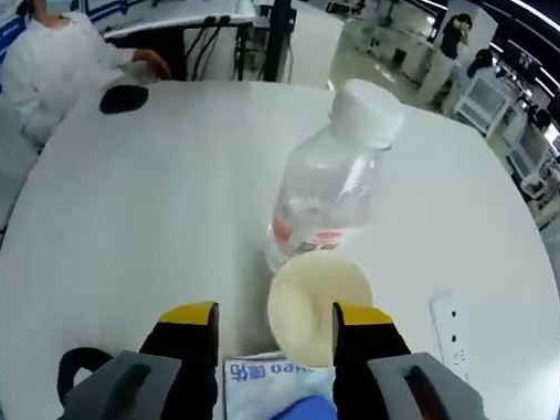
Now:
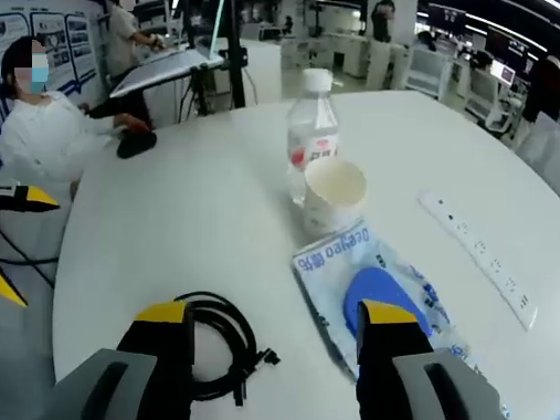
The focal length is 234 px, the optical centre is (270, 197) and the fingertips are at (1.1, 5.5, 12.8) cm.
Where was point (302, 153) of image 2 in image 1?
[288, 232]
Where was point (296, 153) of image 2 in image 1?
[281, 225]
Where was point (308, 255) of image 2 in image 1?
[246, 364]
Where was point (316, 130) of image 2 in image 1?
[324, 220]
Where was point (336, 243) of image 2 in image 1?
[288, 363]
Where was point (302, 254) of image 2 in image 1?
[238, 360]
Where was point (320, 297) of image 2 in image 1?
[239, 414]
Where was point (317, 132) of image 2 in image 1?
[325, 222]
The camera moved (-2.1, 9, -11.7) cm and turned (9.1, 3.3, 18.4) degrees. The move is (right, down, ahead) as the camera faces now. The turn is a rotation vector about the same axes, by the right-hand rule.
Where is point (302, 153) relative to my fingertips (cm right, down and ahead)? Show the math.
Match in image 1: (288, 232)
Lens distortion: small
Without the rotation = (288, 232) rotated by (-9.1, -3.3, -18.4) degrees = (292, 265)
Shift in y = 265 - 153 = 112 px
Pixels from centre = 265 - 197 = 68 px
Depth = (focal length * move down - pixels from centre * move ahead) / shift = (234 * 9 - 68 * (-11.7)) / 112 = (2106 - (-795.6)) / 112 = 2901.6 / 112 = 25.9 cm
Right of the camera ~ 3.6 cm
Down from the camera ~ -5.1 cm
From the fingertips = (right, down, depth) - fingertips = (3.6, -5.1, 25.9) - (1.1, 5.5, 12.8) = (2.5, -10.6, 13.1) cm
Between the fingers? no
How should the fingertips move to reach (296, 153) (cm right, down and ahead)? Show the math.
Match in image 1: (281, 225)
Lens distortion: small
Without the rotation = (281, 225) rotated by (-9.1, -3.3, -18.4) degrees = (282, 260)
Shift in y = 260 - 153 = 107 px
Pixels from centre = 260 - 197 = 63 px
Depth = (focal length * move down - pixels from centre * move ahead) / shift = (234 * 9 - 63 * (-11.7)) / 107 = (2106 - (-737.1)) / 107 = 2843.1 / 107 = 26.6 cm
Right of the camera ~ 3.0 cm
Down from the camera ~ -5.2 cm
From the fingertips = (right, down, depth) - fingertips = (3.0, -5.2, 26.6) - (1.1, 5.5, 12.8) = (1.9, -10.7, 13.8) cm
Between the fingers? no
